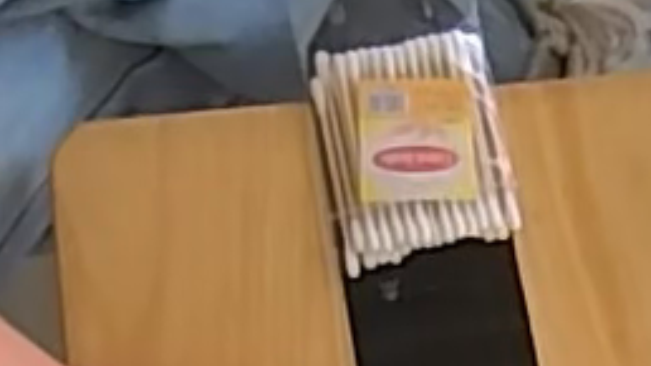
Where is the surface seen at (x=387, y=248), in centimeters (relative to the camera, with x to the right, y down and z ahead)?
(2.1, 2.2, 48.0)

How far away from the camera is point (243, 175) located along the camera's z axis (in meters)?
0.49

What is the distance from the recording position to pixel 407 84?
48.9cm

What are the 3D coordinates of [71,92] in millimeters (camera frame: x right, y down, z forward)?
(-92, -33, 526)

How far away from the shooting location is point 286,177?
0.49m

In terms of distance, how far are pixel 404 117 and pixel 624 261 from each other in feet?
0.29

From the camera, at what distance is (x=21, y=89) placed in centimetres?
50.9

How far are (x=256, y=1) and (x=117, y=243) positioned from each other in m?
0.11

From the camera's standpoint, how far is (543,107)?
489mm

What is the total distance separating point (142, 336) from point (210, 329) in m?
0.02

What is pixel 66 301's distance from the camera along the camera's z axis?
1.556ft

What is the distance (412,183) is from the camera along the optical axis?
48.1cm

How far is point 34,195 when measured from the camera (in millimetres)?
517

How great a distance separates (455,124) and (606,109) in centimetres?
5.3

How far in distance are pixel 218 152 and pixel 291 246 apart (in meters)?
0.04

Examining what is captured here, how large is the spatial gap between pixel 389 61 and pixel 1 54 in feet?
0.44

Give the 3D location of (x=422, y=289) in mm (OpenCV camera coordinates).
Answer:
(32, 35, 481)

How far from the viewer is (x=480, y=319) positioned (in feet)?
1.57
